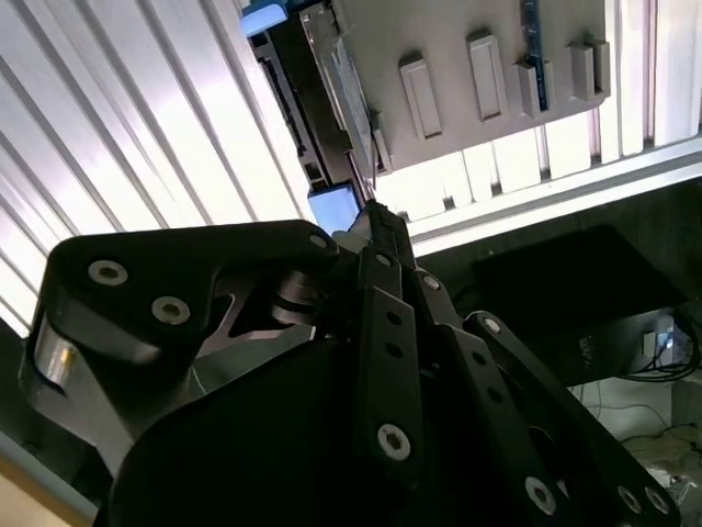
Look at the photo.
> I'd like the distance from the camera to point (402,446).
roughly 7cm
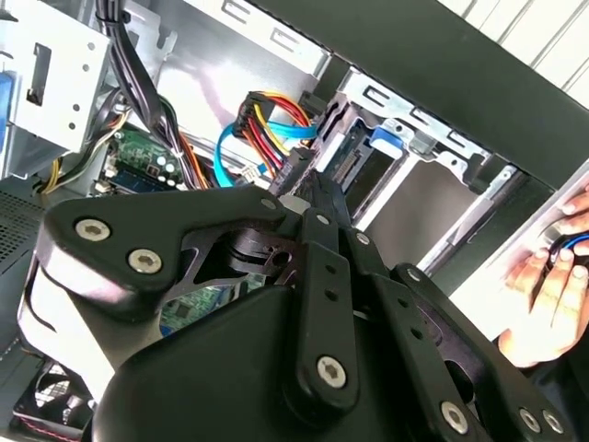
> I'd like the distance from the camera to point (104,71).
roughly 17cm
